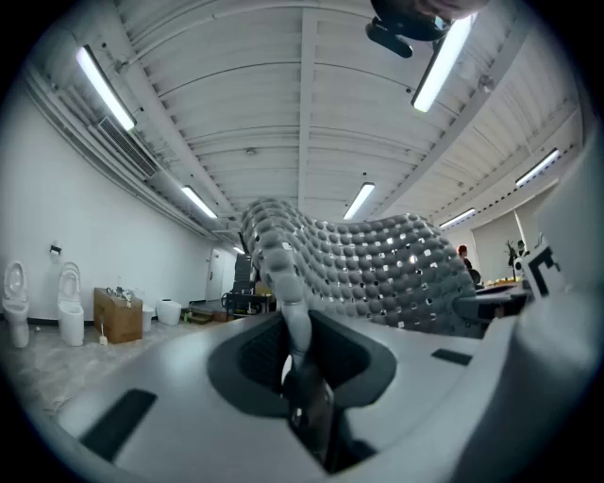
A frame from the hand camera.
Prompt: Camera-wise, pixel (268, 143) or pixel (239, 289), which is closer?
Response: pixel (268, 143)

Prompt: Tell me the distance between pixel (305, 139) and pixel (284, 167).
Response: 0.68 metres

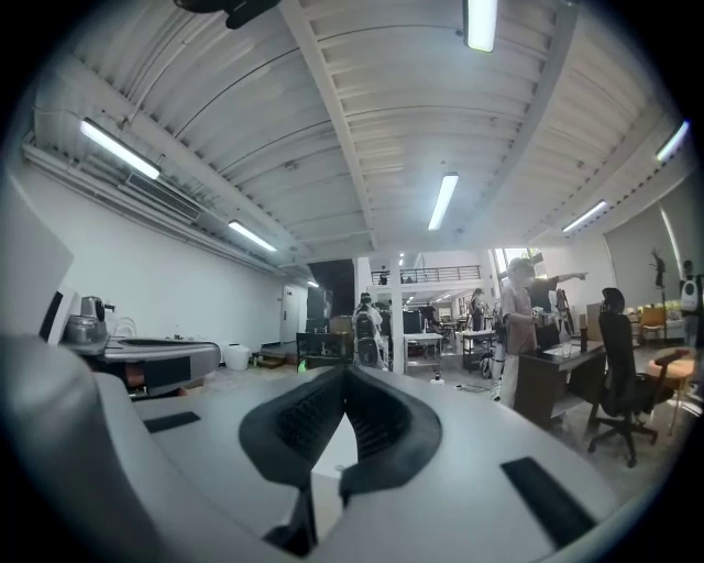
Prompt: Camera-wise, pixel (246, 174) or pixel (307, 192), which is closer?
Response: pixel (246, 174)

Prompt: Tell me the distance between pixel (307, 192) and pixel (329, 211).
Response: 0.53 metres

